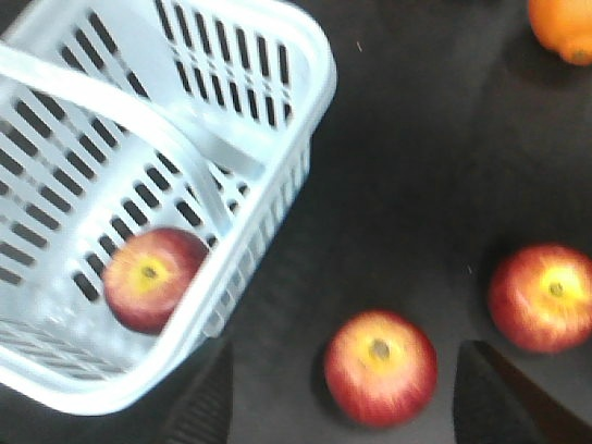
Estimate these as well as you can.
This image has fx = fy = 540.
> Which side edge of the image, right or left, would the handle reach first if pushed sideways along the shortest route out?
left
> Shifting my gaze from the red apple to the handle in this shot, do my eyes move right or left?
left
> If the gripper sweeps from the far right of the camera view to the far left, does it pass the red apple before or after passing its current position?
before
